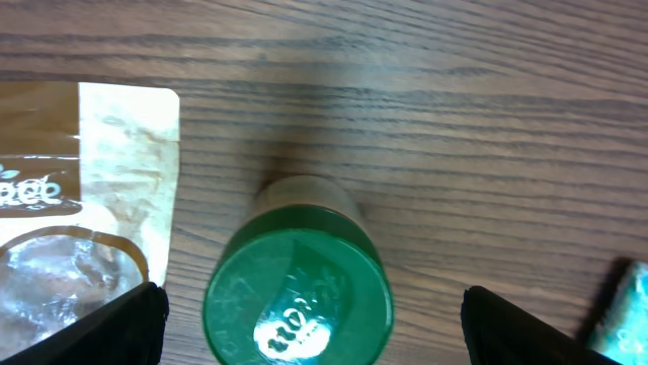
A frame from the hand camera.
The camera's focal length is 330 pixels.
The spot at [136, 295] has a depth from the camera of 8.2 centimeters.
The spot at [528, 280] is at a depth of 20.3 centimeters.
The distance between the lens and the spot at [502, 190] is 18.9 centimeters.
By my estimate, the spot at [125, 266] is 17.7 centimeters from the camera.
The spot at [16, 179] lies at roughly 14.1 centimeters from the camera.
Relative to the camera, the spot at [73, 248] sits at a depth of 15.8 centimeters.
